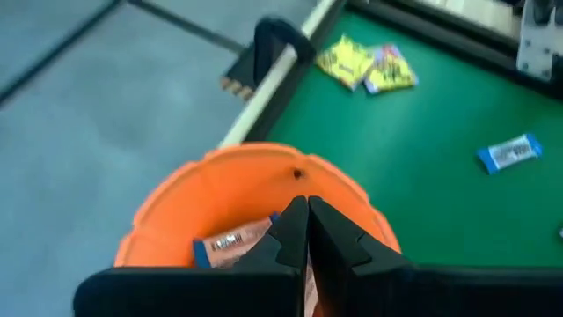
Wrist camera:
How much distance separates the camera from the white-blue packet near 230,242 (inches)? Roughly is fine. Roughly 11 in.
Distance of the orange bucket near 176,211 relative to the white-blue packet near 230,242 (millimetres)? Best guess: 78 mm.
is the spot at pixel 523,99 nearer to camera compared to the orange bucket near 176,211 No.
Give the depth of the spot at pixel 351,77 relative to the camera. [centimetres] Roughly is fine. I'd say 40 cm.
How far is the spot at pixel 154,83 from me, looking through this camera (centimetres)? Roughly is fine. 140 cm.
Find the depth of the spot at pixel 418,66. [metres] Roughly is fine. About 0.44 m.
